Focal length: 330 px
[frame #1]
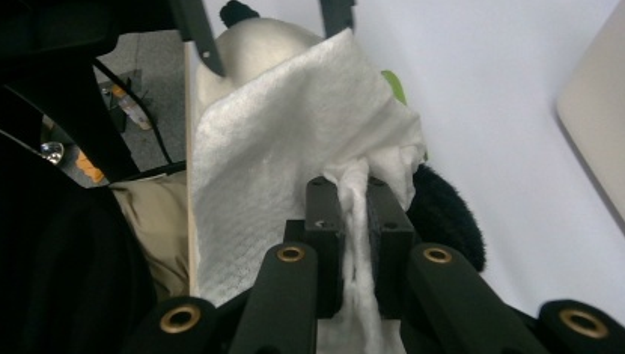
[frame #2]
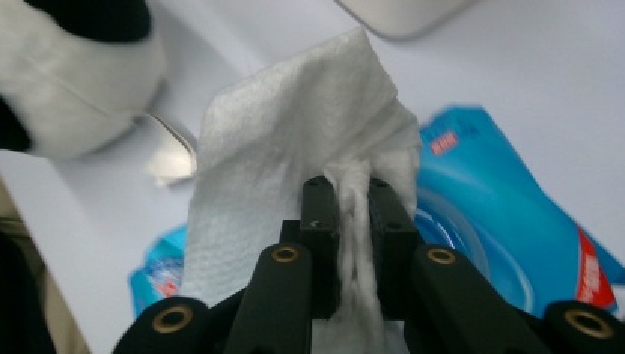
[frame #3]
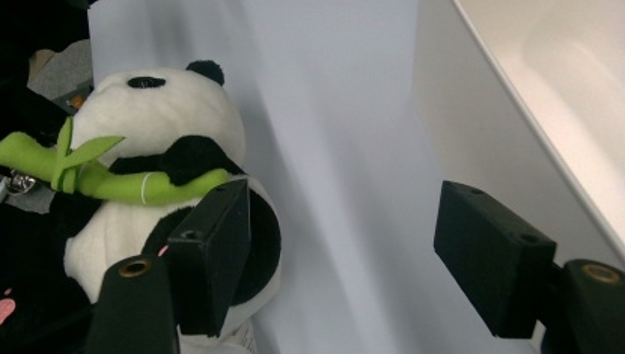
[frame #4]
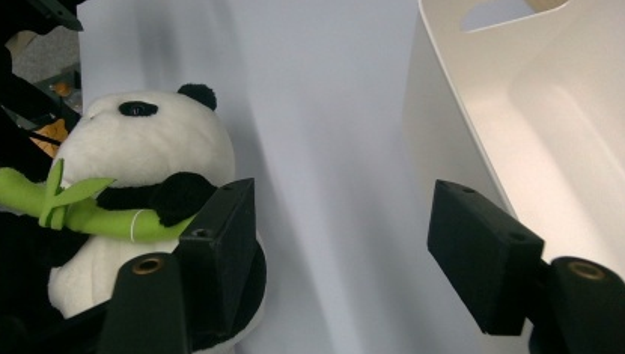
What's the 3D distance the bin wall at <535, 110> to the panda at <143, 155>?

33.2 centimetres.

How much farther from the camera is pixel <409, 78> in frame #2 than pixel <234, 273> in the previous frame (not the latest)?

16.0 centimetres.

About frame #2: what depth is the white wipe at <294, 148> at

10.0 centimetres.

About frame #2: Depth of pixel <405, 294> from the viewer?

7.3 centimetres.

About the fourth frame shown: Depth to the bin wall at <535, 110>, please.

30.0 centimetres.

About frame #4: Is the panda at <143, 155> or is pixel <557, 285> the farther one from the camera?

The panda at <143, 155>.

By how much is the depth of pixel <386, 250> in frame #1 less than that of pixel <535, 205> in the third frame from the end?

6.1 centimetres.

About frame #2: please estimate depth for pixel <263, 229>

10.5 centimetres.

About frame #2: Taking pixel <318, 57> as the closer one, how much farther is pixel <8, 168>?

16.8 centimetres.

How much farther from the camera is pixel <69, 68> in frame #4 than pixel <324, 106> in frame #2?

124.3 centimetres.

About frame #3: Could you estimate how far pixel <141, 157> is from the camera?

21.1 centimetres.

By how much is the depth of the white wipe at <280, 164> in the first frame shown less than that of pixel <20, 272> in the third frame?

25.2 centimetres.

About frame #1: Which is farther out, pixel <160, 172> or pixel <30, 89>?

Pixel <160, 172>.

